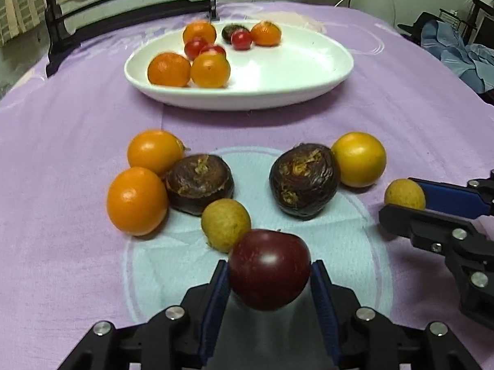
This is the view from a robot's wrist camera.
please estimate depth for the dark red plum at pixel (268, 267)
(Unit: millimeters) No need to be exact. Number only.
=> 97
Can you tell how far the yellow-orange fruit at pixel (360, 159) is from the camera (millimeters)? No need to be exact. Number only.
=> 144
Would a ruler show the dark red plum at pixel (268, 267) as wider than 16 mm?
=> Yep.
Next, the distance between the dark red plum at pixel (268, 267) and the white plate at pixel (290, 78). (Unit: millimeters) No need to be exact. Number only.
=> 214
